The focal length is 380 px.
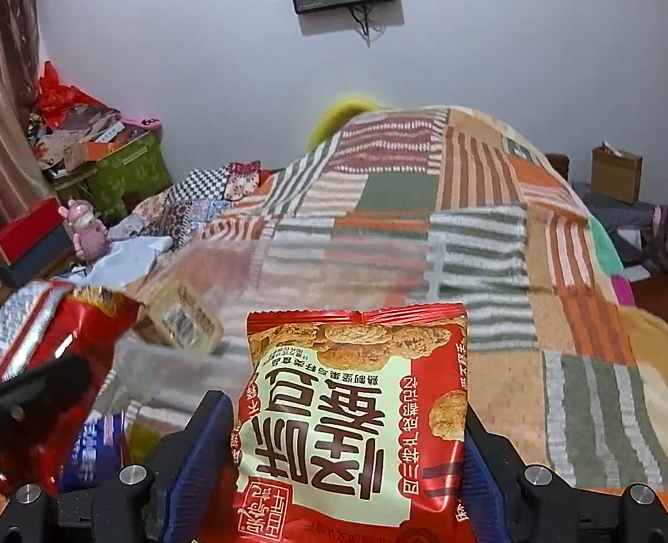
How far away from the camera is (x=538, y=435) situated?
0.210m

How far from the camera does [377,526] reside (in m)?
0.075

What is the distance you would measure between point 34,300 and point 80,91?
2.236 meters

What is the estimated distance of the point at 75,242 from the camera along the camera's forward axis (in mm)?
993

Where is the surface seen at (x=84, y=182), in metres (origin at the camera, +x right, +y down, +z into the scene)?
(-1.107, -0.422, 1.418)

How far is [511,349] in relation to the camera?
278 millimetres

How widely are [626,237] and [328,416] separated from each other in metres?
1.513

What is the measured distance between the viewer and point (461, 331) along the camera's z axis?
0.376ft

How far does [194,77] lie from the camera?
155.4 centimetres

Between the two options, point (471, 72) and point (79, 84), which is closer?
point (471, 72)

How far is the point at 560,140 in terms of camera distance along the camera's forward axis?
1376 mm

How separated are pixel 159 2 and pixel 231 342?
1.811 metres

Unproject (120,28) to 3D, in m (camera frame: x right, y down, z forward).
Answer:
(-1.058, -1.255, 1.412)

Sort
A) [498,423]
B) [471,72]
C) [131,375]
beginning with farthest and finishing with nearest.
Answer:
[471,72] → [131,375] → [498,423]

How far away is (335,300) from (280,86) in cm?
142.8

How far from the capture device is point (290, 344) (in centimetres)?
12.0

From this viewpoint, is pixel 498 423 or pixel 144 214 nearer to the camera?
pixel 498 423

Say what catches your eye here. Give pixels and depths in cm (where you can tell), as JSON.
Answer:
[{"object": "clear plastic box", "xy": [194, 365]}, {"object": "biscuit pack", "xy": [355, 440], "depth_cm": 8.8}, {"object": "striped patchwork blanket", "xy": [577, 290]}]
